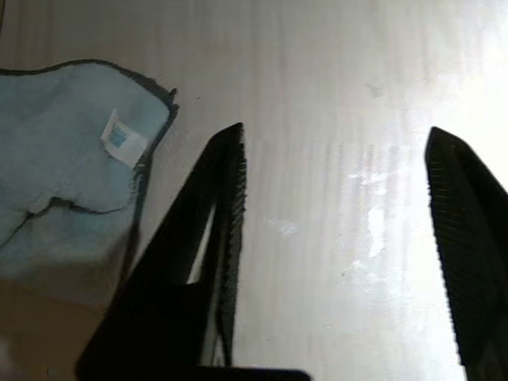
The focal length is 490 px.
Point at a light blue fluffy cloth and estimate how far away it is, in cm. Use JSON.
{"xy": [36, 196], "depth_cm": 27.0}
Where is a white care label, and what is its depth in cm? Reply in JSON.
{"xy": [124, 144], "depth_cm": 30.2}
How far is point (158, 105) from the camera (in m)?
0.311
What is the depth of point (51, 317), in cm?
30.5
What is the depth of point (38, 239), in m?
0.301
